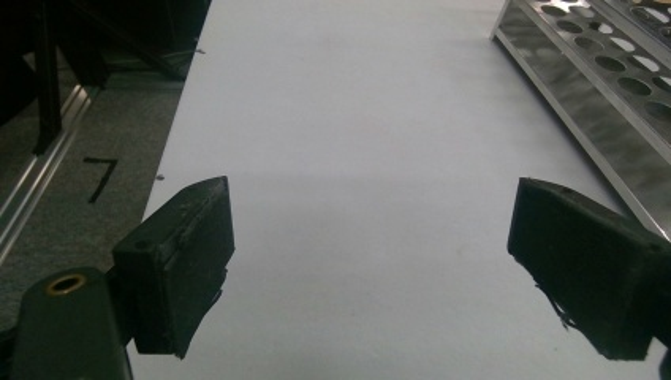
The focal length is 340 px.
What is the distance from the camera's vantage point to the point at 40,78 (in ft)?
3.236

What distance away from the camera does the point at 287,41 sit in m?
0.279

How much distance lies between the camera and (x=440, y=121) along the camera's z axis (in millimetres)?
233

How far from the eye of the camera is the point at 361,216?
0.179 metres

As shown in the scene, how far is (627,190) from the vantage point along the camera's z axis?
0.625ft

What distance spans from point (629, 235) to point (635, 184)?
0.169 metres

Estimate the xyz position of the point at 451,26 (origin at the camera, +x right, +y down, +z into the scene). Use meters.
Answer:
(0.110, -0.155, 0.322)

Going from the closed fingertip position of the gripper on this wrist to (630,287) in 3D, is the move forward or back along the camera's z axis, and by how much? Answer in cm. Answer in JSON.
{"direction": "back", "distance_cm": 4.9}

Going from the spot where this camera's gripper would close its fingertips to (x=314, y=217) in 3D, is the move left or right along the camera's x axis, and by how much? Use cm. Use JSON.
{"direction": "left", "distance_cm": 2.1}

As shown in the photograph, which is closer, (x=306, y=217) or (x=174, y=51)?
(x=306, y=217)

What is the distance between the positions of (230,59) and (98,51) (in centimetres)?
124.5

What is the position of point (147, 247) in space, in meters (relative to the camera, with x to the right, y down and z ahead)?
(-0.034, 0.010, 0.062)

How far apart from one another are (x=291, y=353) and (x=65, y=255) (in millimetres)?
972

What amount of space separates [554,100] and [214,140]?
0.230 metres

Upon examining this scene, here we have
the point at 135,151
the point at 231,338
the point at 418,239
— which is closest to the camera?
the point at 231,338

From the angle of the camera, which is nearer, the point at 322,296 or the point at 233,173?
the point at 322,296

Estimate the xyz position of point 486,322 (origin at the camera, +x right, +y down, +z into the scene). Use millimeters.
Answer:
(66, 58, 149)

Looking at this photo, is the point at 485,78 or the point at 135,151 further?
the point at 135,151

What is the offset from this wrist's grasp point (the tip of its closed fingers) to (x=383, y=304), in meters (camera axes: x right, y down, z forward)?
(0.011, 0.048, 0.038)

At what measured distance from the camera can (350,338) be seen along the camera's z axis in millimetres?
140

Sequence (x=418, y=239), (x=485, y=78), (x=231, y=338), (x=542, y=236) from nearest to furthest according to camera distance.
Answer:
(x=542, y=236) → (x=231, y=338) → (x=418, y=239) → (x=485, y=78)

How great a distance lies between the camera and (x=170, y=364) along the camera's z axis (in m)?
0.127

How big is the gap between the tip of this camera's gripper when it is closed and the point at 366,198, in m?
0.075

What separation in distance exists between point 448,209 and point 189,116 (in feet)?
0.544

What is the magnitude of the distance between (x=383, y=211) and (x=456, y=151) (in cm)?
7.1

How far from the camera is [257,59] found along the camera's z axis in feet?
0.851

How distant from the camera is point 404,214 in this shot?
18.2 centimetres
